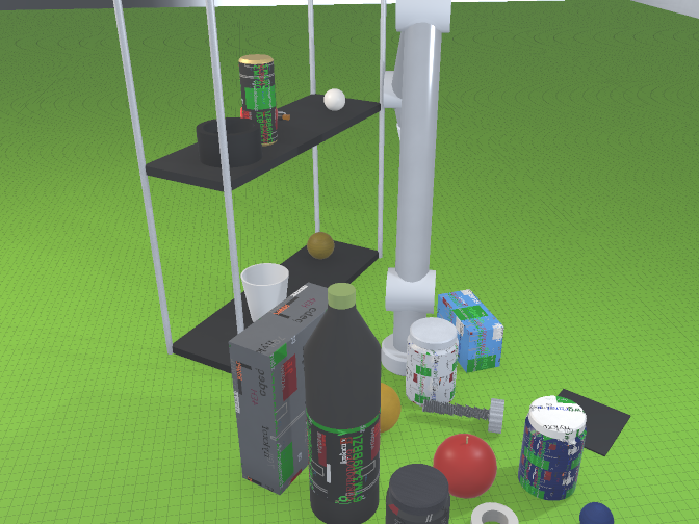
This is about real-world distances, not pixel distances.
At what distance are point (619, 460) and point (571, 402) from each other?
149mm

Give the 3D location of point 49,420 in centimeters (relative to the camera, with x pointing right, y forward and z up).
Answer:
(-44.2, 104.3, -23.4)

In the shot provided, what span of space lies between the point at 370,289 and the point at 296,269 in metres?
0.160

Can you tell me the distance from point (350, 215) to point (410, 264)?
65.3 cm

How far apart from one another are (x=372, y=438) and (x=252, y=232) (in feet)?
2.897

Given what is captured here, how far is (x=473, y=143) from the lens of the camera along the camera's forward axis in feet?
7.162

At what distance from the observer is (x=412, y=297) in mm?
1068

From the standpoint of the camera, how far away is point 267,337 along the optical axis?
840mm

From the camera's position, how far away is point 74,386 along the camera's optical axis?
1.115 meters

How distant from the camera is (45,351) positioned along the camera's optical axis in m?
1.200

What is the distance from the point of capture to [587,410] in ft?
3.429

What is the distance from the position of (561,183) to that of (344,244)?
0.704m

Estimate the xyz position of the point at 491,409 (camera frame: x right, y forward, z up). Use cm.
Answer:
(20.1, 98.6, -20.8)

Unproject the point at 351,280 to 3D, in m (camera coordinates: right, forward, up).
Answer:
(0.003, 1.399, -0.036)

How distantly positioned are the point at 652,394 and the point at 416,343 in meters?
0.390

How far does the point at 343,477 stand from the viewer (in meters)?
0.822

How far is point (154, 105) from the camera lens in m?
2.596

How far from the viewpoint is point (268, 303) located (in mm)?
1210
